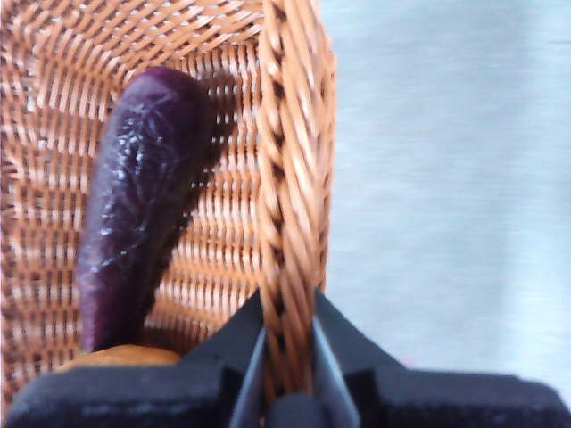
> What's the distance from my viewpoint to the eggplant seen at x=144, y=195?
It's 19.0 centimeters away.
